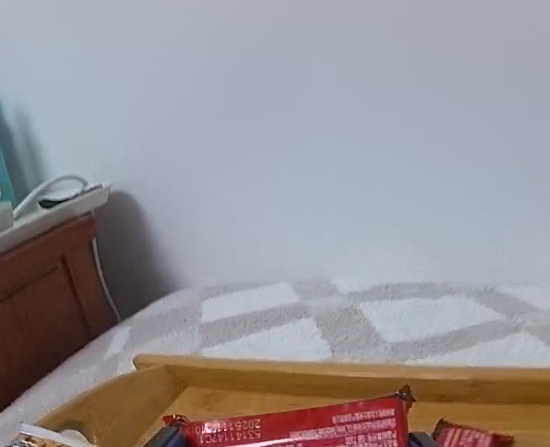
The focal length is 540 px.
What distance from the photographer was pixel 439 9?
1.438 feet

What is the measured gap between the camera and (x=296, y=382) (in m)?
0.30

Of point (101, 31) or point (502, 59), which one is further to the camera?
point (101, 31)

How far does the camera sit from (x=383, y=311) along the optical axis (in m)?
0.42

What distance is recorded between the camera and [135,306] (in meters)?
0.71

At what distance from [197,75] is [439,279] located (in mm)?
323

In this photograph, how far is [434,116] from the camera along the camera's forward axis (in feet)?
1.54

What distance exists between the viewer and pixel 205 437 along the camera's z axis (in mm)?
135

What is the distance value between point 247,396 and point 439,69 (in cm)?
32.2

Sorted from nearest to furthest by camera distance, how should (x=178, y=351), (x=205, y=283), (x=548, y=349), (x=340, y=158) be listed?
(x=548, y=349), (x=178, y=351), (x=340, y=158), (x=205, y=283)

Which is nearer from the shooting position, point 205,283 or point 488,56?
point 488,56

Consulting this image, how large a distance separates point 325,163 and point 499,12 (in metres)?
0.22

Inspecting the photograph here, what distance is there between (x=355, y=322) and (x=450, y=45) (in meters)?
0.25

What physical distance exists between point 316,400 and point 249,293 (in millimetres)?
263

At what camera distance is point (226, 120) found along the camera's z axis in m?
0.56

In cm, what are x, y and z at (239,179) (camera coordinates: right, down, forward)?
(-3.7, -4.6, 57.8)

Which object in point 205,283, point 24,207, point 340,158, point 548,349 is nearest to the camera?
point 548,349

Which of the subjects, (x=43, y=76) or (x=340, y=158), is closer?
(x=340, y=158)

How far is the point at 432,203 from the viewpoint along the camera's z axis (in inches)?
19.50

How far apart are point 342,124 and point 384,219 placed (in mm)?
100

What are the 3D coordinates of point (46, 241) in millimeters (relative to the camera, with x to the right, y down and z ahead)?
(-230, 12, 519)

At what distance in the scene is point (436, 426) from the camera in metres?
0.23

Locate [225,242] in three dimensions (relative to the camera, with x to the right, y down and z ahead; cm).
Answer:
(-5.5, 2.0, 61.0)
